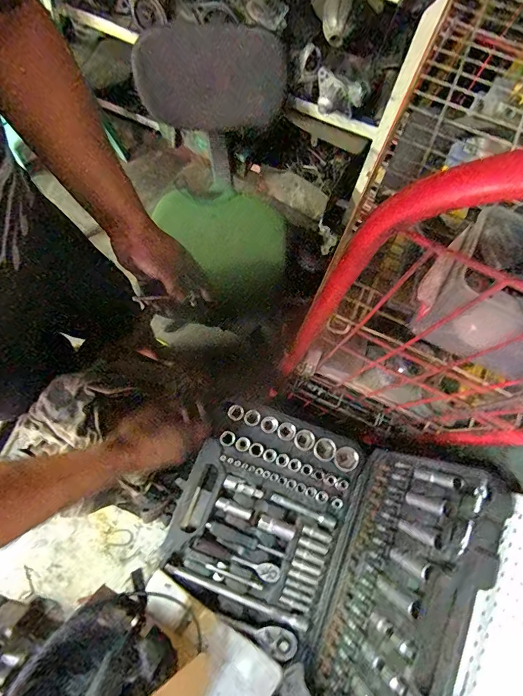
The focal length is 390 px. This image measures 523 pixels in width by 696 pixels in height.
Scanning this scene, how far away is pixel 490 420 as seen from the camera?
0.521 metres

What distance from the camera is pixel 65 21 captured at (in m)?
1.034

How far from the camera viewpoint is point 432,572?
49.8 centimetres

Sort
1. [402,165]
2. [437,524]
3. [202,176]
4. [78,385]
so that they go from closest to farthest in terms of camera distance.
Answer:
[437,524] < [78,385] < [402,165] < [202,176]

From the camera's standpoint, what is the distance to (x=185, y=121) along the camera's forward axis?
112.4 cm

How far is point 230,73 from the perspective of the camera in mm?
1042

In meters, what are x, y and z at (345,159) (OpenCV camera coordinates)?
(0.247, -0.555, 1.154)

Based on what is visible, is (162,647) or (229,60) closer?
(162,647)

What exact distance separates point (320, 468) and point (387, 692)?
31.0 centimetres

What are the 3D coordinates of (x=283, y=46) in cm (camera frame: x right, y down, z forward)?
(5.4, -73.8, 96.1)

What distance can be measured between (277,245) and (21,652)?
3.503 feet

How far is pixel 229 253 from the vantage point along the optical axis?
118.5 cm

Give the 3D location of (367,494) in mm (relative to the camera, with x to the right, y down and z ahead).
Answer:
(183, 253, 678)

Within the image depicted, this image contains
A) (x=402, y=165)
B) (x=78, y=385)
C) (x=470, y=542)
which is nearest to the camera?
(x=470, y=542)

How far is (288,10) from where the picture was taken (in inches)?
37.23

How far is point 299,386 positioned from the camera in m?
1.039

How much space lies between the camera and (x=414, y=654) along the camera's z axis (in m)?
0.466

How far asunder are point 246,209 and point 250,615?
102.9 centimetres

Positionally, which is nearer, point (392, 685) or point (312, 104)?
point (392, 685)

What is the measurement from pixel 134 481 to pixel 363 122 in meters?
1.008

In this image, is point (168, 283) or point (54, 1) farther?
point (54, 1)

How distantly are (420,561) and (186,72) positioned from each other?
1.245m

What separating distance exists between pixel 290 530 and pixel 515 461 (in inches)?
14.54
